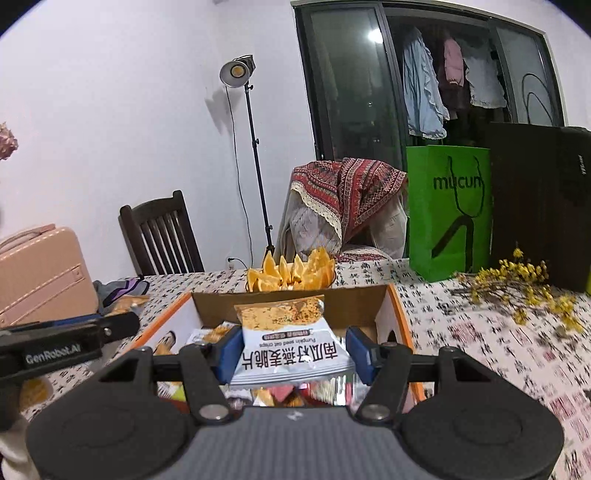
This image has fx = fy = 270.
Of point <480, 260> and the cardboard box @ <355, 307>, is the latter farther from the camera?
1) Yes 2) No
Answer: 2
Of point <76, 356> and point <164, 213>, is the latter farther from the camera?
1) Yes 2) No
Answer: 1
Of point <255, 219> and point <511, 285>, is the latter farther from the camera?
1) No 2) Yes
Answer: 1
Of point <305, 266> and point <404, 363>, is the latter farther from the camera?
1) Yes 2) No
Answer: 2
